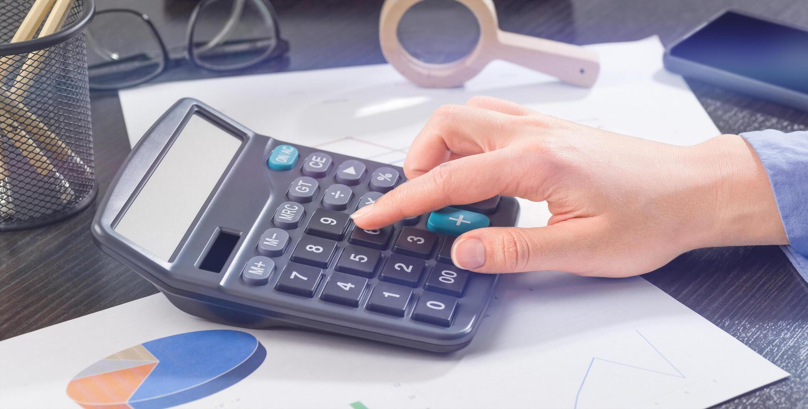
Depth comparison between the calculator seen at (289, 238) and the eyeglass lens seen at (122, 50): which is farther? Reply in plain English. I'd go with the eyeglass lens.
Next, the distance between the calculator seen at (289, 238) and the calculator display screen seen at (178, 188). (in cm) Reply in plain English. About 5.4 centimetres, straight-line.
So is the calculator display screen seen at (178, 188) further from the camera than 84 centimetres, would you say? Write 1 for yes and 0 for no. 0
